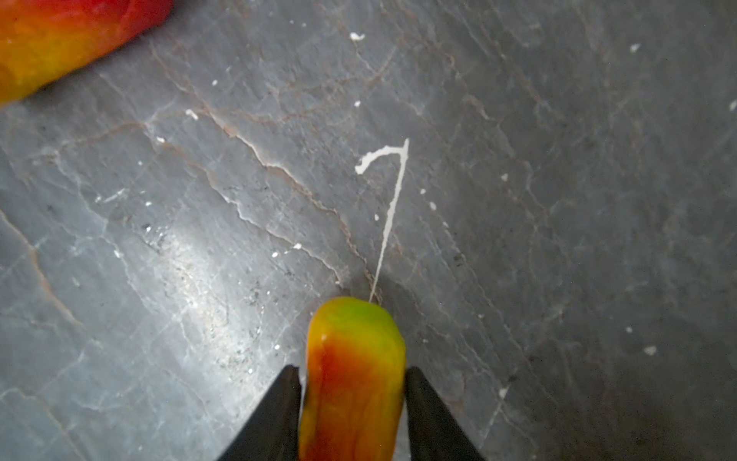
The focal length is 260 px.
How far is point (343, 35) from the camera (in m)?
0.102
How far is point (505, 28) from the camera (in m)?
0.106
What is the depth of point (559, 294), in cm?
11.8
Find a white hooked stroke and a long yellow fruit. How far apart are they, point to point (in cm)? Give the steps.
White hooked stroke: at (403, 151), depth ≈ 10.7 cm
Long yellow fruit: at (357, 352), depth ≈ 7.9 cm
Offset in the image plane ≈ 6.8 cm
Depth offset = 10.7 − 7.9 = 2.8 cm
Distance = √(offset in the image plane² + depth offset²) = √(6.8² + 2.8²) = 7.4 cm
